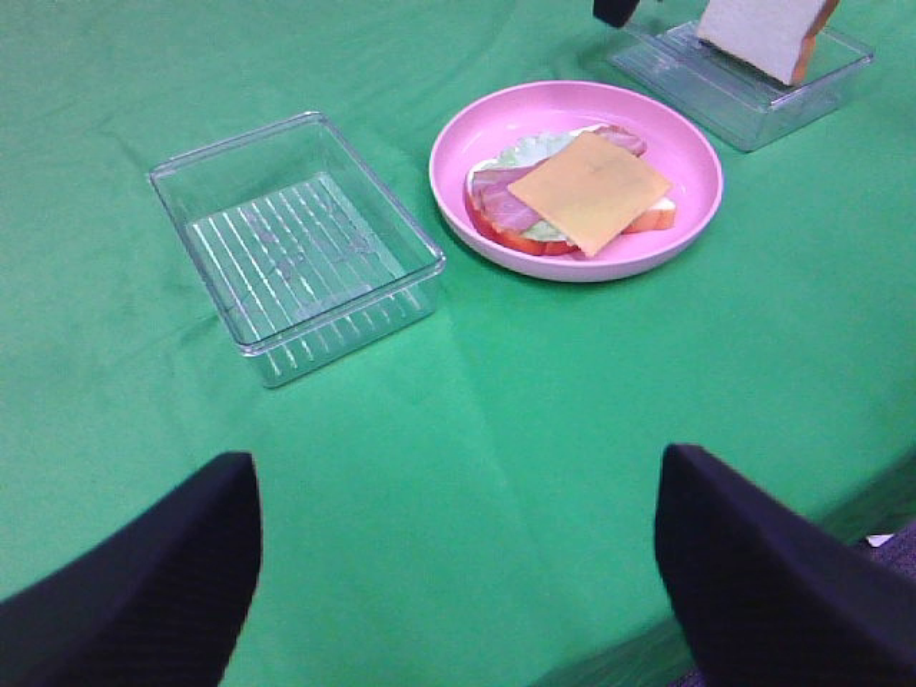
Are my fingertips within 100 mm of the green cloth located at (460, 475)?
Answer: no
